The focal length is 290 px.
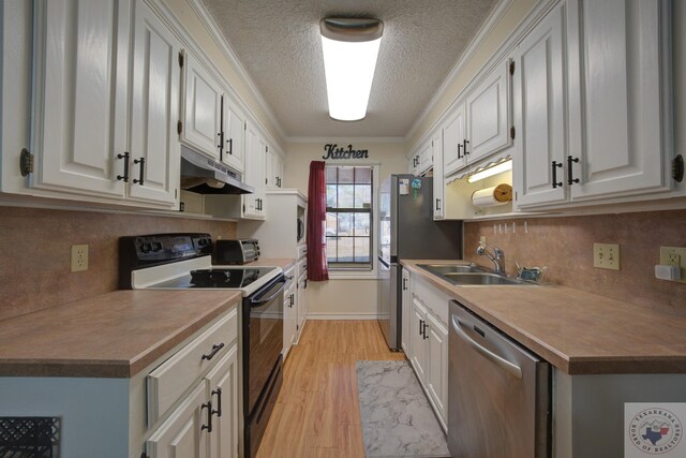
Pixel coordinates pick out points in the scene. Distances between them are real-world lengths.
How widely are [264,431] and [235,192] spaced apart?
1.67m

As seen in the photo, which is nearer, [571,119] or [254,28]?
[571,119]

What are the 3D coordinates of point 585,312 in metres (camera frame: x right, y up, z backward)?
(0.93, -0.32, -1.11)

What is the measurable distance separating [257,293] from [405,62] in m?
2.05

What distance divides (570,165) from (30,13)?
6.02 feet

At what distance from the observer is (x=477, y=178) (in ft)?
7.86

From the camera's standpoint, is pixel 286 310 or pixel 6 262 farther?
pixel 286 310

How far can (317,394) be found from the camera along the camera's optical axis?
221 centimetres

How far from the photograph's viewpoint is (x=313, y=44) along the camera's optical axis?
2.09m

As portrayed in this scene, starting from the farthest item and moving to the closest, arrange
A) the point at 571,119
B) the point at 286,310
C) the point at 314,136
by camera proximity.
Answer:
the point at 314,136 → the point at 286,310 → the point at 571,119

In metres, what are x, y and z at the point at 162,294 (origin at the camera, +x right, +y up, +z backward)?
(-0.86, -0.31, -1.38)

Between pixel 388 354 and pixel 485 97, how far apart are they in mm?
2411

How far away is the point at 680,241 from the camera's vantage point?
105 cm

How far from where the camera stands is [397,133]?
13.0ft

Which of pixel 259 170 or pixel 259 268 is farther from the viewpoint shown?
pixel 259 170

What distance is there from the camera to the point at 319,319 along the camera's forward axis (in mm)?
4016

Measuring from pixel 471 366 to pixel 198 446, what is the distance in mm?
1105

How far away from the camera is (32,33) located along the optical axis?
31.1 inches

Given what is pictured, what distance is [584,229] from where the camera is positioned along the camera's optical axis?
1.47 metres

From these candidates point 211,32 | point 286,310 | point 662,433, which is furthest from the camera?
point 286,310

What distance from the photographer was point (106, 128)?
3.43ft

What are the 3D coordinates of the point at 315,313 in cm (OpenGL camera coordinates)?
(-38, -118, -405)

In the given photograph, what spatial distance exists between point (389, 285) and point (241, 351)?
186cm
